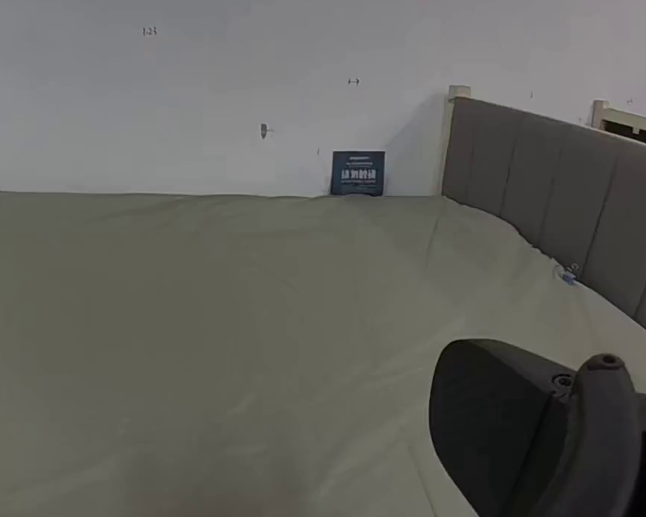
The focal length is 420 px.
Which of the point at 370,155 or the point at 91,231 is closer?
the point at 91,231

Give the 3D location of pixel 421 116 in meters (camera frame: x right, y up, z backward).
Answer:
(0.333, 0.435, -1.307)

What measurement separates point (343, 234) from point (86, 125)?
77.1 cm

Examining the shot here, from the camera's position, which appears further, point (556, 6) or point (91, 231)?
point (556, 6)

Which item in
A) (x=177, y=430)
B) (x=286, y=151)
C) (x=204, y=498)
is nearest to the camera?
(x=204, y=498)

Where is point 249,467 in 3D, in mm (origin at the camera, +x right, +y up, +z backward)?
(-63, -229, -429)

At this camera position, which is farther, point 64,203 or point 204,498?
point 64,203

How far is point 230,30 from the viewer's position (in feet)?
3.330

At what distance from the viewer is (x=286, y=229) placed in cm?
98.2

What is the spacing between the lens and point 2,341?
47.6 cm

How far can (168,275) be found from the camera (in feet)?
2.405

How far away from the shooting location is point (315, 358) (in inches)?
23.82

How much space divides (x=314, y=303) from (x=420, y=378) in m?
0.229

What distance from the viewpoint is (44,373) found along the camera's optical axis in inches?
17.97

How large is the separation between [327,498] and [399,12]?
123.5 cm

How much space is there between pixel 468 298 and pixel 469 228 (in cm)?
31.2

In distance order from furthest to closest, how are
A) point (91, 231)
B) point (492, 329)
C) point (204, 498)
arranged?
point (91, 231), point (492, 329), point (204, 498)

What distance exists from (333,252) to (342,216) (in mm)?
218

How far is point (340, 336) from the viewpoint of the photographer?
65.8 cm

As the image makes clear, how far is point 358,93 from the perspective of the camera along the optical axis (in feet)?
3.972

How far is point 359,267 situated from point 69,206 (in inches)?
28.67

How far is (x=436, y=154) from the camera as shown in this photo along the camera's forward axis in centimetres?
138.6

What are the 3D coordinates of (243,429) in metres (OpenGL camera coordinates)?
(-0.079, -0.202, -0.473)
